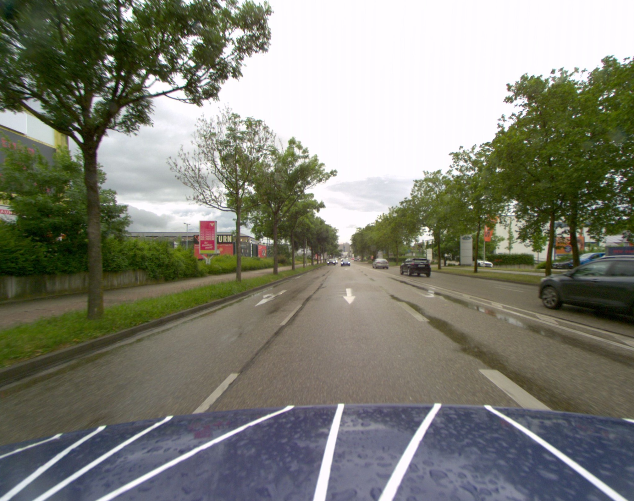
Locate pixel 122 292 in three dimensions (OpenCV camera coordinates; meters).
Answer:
(-8.95, 1.98, 14.19)

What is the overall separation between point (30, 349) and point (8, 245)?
7.70 metres

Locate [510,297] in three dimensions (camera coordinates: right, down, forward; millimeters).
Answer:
(7896, 1900, 10877)

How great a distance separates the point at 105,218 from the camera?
44.4 ft

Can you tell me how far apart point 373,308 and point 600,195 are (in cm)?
2037

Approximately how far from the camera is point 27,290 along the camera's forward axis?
1124cm

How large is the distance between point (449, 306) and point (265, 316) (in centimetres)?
584

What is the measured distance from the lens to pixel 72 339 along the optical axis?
5.85 metres

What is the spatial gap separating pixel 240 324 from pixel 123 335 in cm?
250

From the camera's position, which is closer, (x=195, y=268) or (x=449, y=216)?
(x=195, y=268)

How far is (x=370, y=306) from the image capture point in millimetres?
9548

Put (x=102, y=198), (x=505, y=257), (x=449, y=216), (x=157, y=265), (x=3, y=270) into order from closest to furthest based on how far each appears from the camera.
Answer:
(x=3, y=270)
(x=102, y=198)
(x=157, y=265)
(x=449, y=216)
(x=505, y=257)

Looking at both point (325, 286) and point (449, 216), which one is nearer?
point (325, 286)

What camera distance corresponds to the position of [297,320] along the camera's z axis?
7.82m

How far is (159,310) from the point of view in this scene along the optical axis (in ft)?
28.2

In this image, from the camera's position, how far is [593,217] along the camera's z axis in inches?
782

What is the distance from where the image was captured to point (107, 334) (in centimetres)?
646

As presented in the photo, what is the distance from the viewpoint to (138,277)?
54.8ft

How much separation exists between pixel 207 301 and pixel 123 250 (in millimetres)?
7753

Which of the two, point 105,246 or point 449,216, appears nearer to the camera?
point 105,246

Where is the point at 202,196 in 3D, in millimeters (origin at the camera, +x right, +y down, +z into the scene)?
(-5076, -2427, 13582)

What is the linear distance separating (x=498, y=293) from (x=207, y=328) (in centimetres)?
1204

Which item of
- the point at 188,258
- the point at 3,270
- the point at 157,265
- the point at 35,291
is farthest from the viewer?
the point at 188,258
